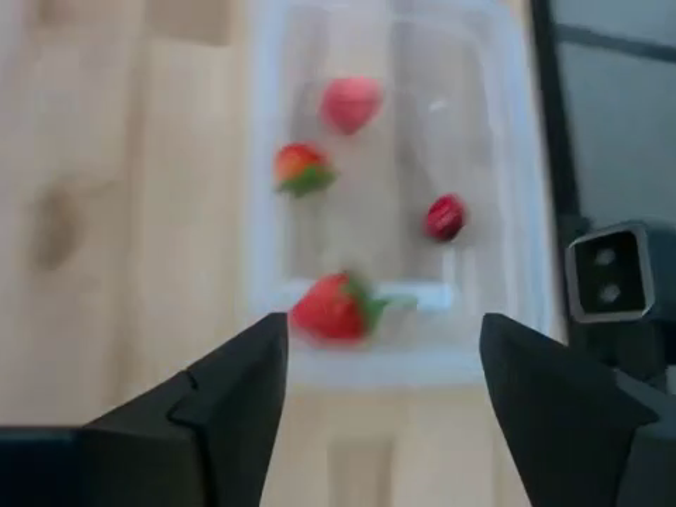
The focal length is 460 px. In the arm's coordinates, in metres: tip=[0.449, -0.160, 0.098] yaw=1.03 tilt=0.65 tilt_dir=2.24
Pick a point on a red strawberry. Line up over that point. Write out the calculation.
Red strawberry: pixel (444, 220)
Going straight down, the gripper lands at: (315, 356)
Gap right in the image: about 0.061 m
Gap up in the image: about 0.066 m
Image right, in the arm's axes = (cos(yaw), sin(yaw)) = (cos(1.03), sin(1.03)) = (0.515, 0.857)
Image up, in the arm's axes = (-sin(yaw), cos(yaw)) = (-0.857, 0.515)
Move = gap right * image right + gap up * image up = 0.061 * (0.515, 0.857) + 0.066 * (-0.857, 0.515) = (-0.025, 0.086) m
New position = tip + move = (0.449, -0.160) + (-0.025, 0.086) = (0.424, -0.074) m
Length of the move = sqrt((-0.025)^2 + 0.086^2) = 0.090 m
Lined up before moving (within 0.02 m)? 0.090 >= 0.02, so no
